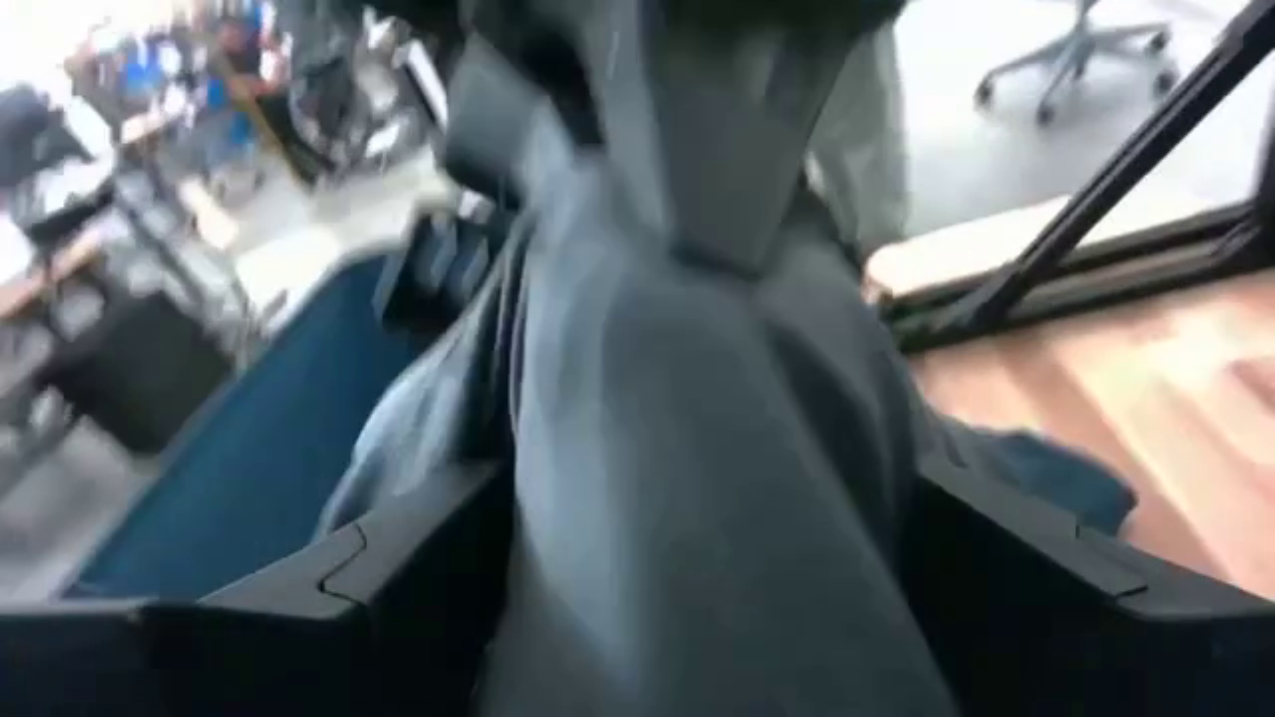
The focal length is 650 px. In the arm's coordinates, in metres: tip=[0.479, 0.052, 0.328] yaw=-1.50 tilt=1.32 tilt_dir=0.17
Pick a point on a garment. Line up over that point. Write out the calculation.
Garment: at (696, 439)
Spot straight below the gripper: (702, 476)
Offset right in the image ≈ 0.008 m
Offset up in the image ≈ -0.027 m (as if seen from straight overhead; perspective puts the point's pixel above the landing spot)
Image right, in the arm's axes = (cos(yaw), sin(yaw)) = (cos(-1.50), sin(-1.50)) = (0.071, -0.997)
Image up, in the arm's axes = (-sin(yaw), cos(yaw)) = (0.997, 0.071)
Move = offset right × image right + offset up × image up = 0.008 × (0.071, -0.997) + (-0.027) × (0.997, 0.071) = (-0.026, -0.010) m
Goal = tip + move = (0.479, 0.052) + (-0.026, -0.010) = (0.453, 0.042) m
Length of the move = √((-0.026)² + (-0.010)²) = 0.028 m
Lined up already (within 0.02 m)? 0.028 ≥ 0.02, so no
